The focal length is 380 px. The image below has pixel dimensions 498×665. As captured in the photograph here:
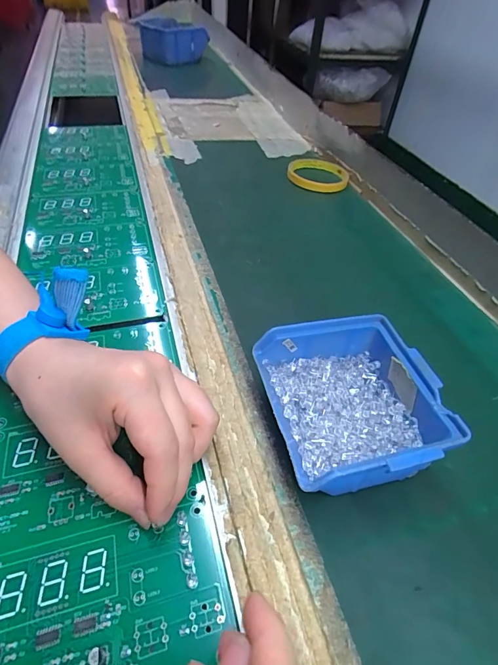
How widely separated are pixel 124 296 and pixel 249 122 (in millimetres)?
552

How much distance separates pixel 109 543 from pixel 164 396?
87 mm

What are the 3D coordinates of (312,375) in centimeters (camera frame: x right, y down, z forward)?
(4.4, 3.0, 26.2)

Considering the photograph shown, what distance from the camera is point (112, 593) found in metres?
0.19

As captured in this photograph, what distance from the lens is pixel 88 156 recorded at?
1.842 ft

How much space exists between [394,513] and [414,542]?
17mm

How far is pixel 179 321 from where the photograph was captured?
0.32m

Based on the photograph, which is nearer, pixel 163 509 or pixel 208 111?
pixel 163 509

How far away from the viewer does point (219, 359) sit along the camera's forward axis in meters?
0.29

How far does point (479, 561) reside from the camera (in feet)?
0.67

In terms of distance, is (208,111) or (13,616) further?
(208,111)

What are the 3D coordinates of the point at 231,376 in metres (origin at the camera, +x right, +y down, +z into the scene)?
(-0.013, 0.032, 0.277)

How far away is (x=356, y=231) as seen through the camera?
45.0cm

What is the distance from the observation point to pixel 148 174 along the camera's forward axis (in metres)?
0.51

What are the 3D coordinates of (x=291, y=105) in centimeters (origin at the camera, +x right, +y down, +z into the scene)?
(8.2, -43.5, 73.2)

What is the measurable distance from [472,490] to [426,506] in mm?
34

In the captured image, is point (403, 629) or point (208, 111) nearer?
point (403, 629)

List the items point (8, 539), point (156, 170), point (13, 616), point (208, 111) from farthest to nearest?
point (208, 111) > point (156, 170) > point (8, 539) > point (13, 616)

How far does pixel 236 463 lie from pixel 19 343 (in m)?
0.15

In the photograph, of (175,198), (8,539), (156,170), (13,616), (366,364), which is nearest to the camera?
(13,616)

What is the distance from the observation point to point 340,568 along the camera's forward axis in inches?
7.76

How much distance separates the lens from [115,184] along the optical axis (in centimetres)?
50.6
